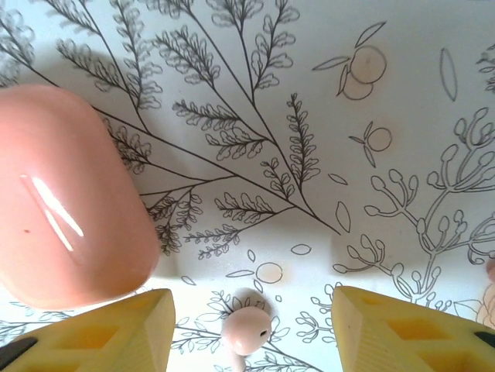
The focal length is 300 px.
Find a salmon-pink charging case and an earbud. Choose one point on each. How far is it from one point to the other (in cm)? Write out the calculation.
Salmon-pink charging case: pixel (80, 246), depth ≈ 7.2 cm
Earbud: pixel (246, 331), depth ≈ 10.1 cm
Difference in the image plane ≈ 5.2 cm
Depth difference = 10.1 − 7.2 = 2.9 cm
Total distance = √(difference in the image plane² + depth difference²) = √(5.2² + 2.9²) = 6.0 cm
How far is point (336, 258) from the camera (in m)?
0.100
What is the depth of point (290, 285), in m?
0.105
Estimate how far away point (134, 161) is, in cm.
8.7
